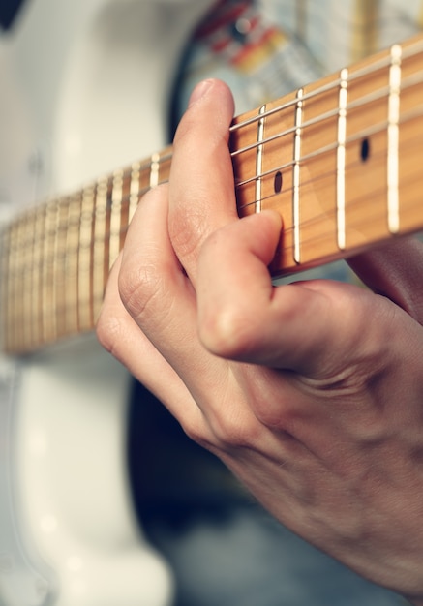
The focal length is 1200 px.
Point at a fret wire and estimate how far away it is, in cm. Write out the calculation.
Location: (393, 141)
Opposite edges: (393, 232), (395, 45)
Apparent size = √((395 − 393)² + (232 − 45)²) = 187 px
True size ≈ 4.5 cm
Distance from the camera = focal length × true size ÷ apparent size = 1200 × 4.5 ÷ 187 = 28.9 cm
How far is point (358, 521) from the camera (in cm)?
34.9
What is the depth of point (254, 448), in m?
0.344
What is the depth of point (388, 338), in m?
0.307
